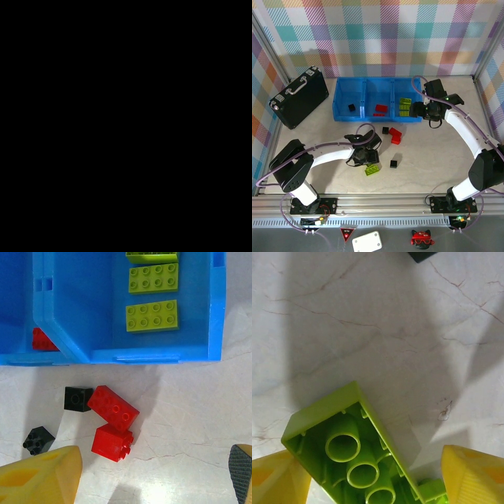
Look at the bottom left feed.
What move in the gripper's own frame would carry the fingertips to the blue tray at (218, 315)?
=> Right by 0.047 m, up by 0.047 m and forward by 0.089 m.
